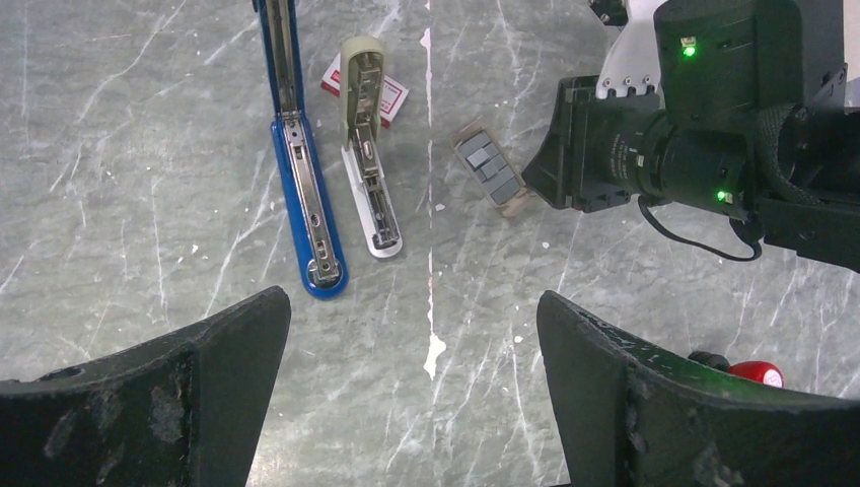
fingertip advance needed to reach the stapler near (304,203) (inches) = 6.3
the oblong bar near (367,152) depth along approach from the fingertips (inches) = 7.6
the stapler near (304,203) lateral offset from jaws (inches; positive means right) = -3.6
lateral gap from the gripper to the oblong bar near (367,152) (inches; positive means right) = -1.7
